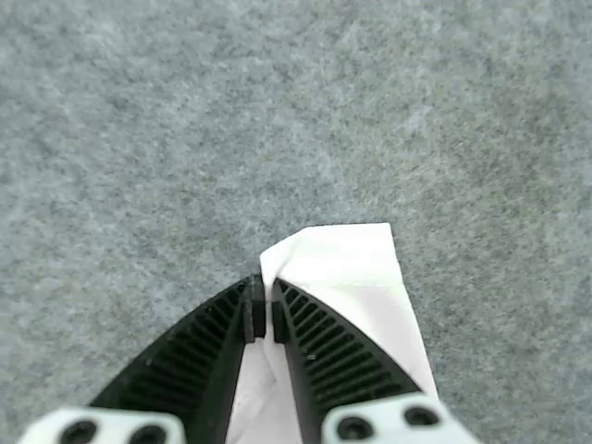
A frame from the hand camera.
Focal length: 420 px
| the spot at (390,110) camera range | 12.1 cm |
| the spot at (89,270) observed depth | 12.1 cm |
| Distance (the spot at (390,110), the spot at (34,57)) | 9.7 cm |
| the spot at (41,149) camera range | 11.5 cm |
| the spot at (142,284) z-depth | 12.3 cm |
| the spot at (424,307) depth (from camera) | 13.0 cm |
